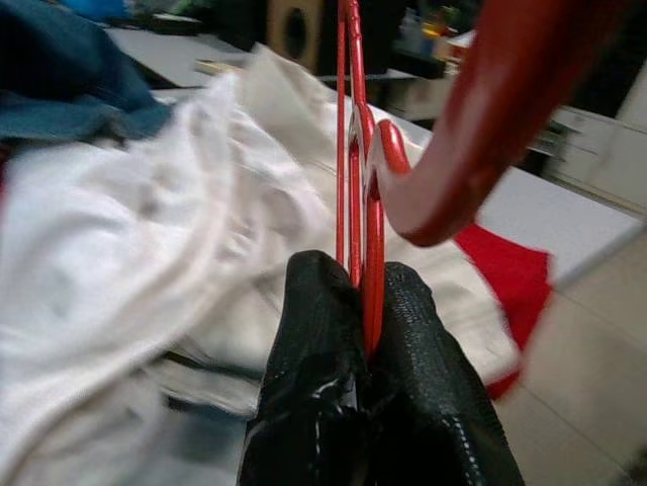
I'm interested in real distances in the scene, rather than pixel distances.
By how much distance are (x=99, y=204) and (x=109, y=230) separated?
19 millimetres

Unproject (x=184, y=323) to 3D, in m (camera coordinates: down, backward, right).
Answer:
(0.043, -0.215, -0.071)

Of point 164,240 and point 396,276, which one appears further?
point 164,240

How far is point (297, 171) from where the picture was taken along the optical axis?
14.02 inches

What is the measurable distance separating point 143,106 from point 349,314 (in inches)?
17.18

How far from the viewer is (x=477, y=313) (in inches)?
9.45

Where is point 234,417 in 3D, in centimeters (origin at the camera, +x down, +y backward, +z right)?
(10.0, -23.5, -4.9)

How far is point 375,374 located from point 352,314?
0.011m

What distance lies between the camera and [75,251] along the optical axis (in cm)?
23.1

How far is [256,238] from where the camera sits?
0.912ft

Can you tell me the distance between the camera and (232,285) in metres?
0.245

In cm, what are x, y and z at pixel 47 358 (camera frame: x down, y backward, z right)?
(5.3, -18.6, -12.3)

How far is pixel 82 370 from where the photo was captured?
18.5 cm

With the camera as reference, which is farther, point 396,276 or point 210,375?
point 210,375

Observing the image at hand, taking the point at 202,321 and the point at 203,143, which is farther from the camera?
the point at 203,143

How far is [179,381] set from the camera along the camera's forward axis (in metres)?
0.227

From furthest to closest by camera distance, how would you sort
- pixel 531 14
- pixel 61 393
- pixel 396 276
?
1. pixel 61 393
2. pixel 396 276
3. pixel 531 14

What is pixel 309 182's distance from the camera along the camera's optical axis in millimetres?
360

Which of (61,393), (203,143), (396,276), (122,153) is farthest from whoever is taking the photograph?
(203,143)

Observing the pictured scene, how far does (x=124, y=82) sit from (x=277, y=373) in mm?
446

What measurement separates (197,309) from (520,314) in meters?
0.250

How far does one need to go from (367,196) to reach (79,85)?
40.7cm

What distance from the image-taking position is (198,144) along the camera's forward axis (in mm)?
329
